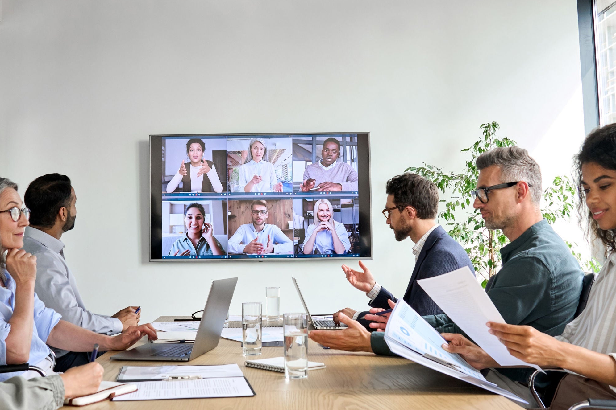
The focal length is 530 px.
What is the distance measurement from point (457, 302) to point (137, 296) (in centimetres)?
314

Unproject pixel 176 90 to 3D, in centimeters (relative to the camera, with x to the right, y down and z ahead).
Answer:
(-100, -88, 402)

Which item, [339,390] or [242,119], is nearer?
[339,390]

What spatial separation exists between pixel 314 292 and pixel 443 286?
8.94ft

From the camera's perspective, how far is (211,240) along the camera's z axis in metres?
3.90

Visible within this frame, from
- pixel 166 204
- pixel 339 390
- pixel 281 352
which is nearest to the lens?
pixel 339 390

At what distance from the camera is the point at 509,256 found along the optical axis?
2.01m

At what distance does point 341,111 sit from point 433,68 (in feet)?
2.60

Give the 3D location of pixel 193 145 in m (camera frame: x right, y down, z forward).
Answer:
(-0.86, -0.45, 3.93)

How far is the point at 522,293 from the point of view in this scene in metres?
1.70

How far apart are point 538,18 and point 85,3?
3.51m

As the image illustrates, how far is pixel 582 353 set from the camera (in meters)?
1.25

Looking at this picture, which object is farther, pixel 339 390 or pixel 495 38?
pixel 495 38

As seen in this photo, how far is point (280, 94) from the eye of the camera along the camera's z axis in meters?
4.02

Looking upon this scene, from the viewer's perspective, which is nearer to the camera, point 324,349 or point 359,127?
point 324,349

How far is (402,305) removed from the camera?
1.37 m

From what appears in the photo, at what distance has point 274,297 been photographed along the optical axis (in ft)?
7.38

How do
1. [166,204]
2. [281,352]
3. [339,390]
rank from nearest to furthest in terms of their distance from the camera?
[339,390], [281,352], [166,204]

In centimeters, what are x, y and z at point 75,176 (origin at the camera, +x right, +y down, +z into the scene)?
(-176, -22, 396)

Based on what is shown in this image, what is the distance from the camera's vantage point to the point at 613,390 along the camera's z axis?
1.30 m

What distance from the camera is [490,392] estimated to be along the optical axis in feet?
3.97

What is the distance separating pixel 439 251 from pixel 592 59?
2774mm

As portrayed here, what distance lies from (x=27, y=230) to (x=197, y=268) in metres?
1.61
